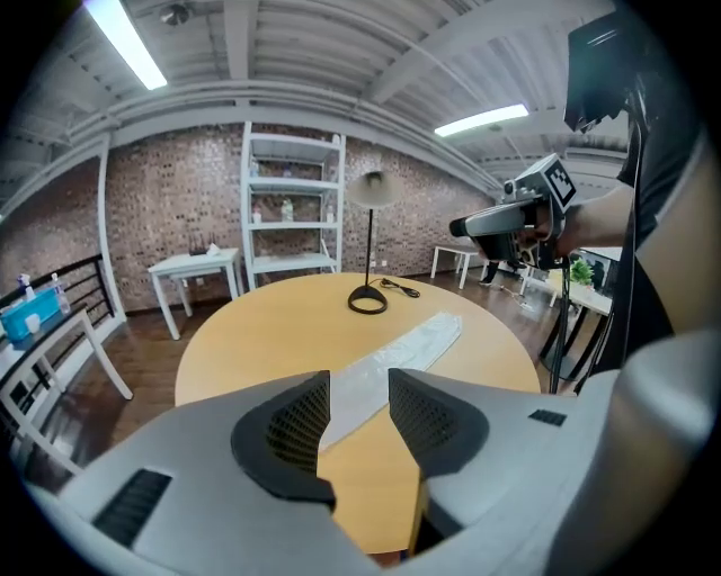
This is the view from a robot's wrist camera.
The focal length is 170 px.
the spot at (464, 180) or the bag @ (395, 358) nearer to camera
the bag @ (395, 358)
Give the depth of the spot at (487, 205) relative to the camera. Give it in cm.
approx. 437cm
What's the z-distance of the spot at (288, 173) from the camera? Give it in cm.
approx. 168cm
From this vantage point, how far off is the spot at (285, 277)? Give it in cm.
approx. 226cm
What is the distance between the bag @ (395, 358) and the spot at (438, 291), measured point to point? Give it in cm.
approx. 51cm
